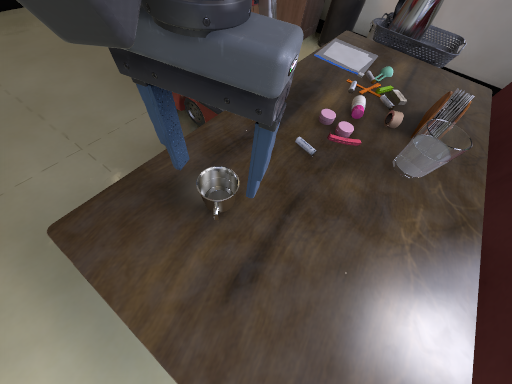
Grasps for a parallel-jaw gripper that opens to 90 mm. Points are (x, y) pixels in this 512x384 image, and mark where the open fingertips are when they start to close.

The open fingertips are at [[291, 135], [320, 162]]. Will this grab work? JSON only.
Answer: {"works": true}

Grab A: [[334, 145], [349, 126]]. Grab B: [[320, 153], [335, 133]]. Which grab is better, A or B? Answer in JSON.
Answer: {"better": "A", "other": "finger_hits_object"}

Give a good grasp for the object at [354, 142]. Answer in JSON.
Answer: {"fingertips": [[325, 132], [363, 142]]}

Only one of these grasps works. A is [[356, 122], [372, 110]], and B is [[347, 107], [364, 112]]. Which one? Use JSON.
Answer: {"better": "B", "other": "slips"}

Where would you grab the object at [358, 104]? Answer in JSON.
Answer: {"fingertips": [[346, 107], [365, 112]]}

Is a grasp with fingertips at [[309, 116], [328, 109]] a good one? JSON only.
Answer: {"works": false, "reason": "slips"}

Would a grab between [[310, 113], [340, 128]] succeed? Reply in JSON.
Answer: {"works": false, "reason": "blocked"}

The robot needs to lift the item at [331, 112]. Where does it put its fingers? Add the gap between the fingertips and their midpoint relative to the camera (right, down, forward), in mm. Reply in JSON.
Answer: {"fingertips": [[315, 114], [337, 124]], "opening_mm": 56, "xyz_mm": [169, -175, 470]}

